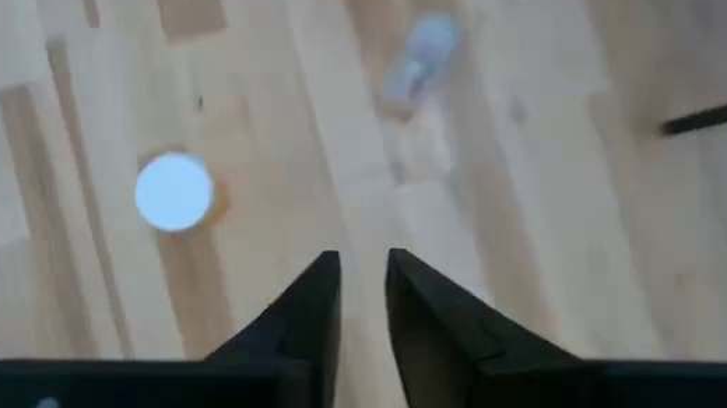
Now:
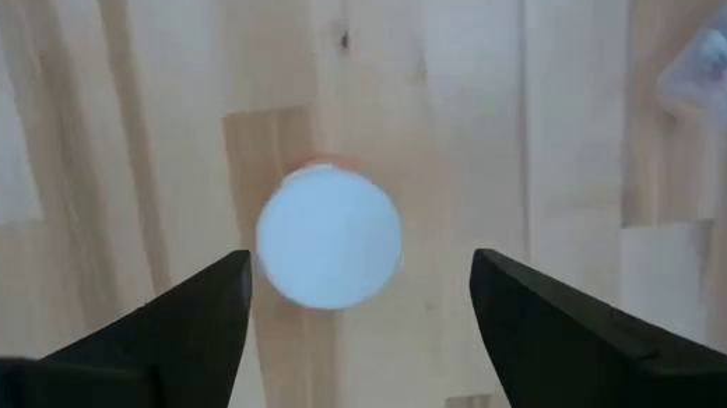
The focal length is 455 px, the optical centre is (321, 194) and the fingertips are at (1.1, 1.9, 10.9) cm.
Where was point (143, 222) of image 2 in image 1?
[93, 236]
